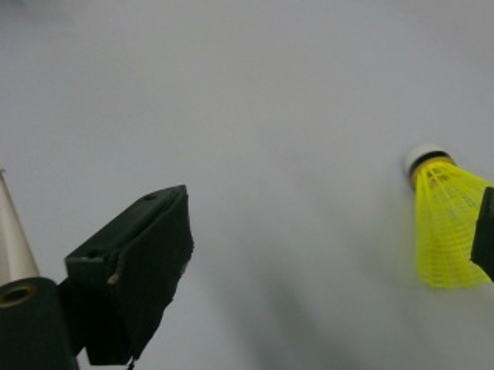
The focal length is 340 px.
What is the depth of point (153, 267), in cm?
7.4
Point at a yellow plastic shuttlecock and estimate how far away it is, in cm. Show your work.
Pixel: (448, 188)
Edge pixels: (450, 156), (450, 287)
Size in the image = 287 - 156 = 131 px
Physical size ≈ 7.5 cm
Distance = focal length × physical size / size in the image = 340 × 7.5 / 131 = 19.5 cm
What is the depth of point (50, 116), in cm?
24.6
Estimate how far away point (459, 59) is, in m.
0.272
